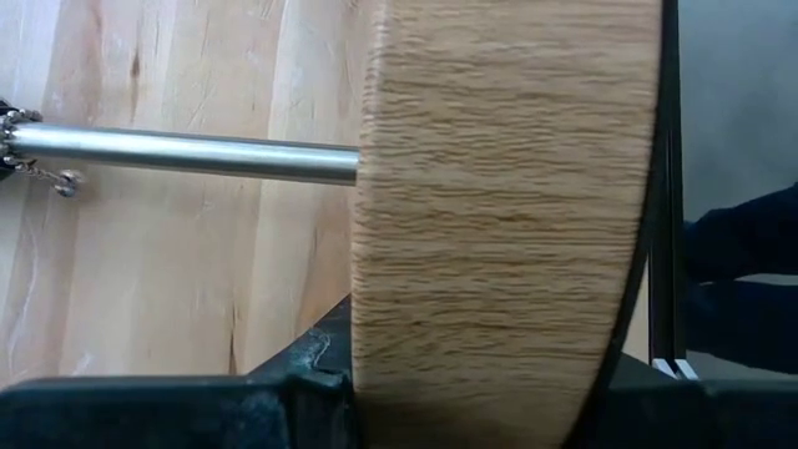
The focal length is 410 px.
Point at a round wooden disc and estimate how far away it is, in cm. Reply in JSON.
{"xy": [499, 187], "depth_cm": 5.7}
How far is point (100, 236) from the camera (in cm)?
16.4
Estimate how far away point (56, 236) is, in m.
0.162
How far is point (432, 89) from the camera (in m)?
0.057
